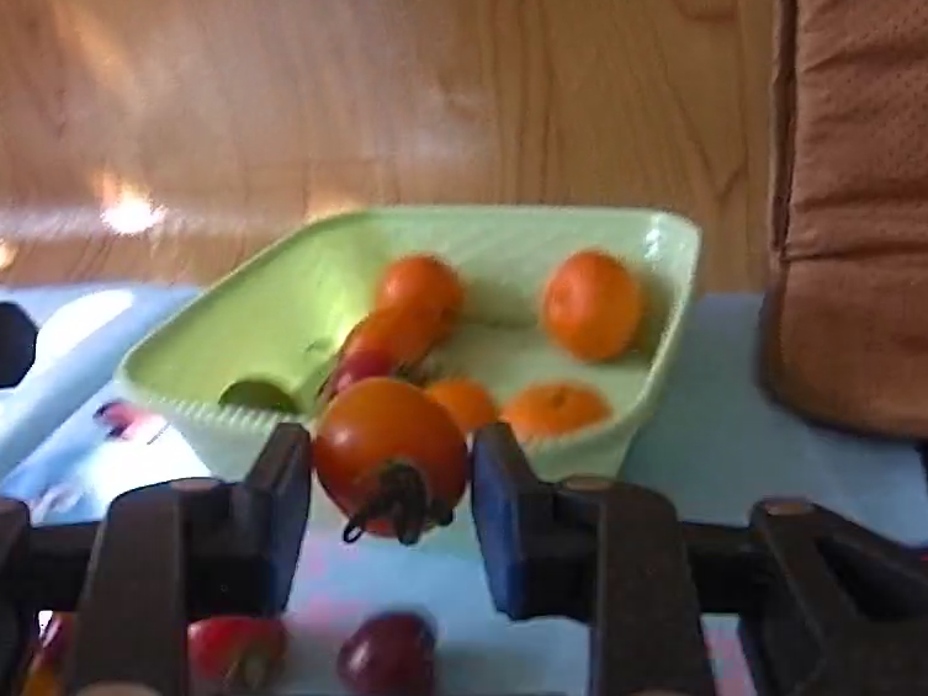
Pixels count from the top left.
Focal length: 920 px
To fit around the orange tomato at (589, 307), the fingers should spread 0.039 m.
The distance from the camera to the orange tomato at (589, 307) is 0.337 m.
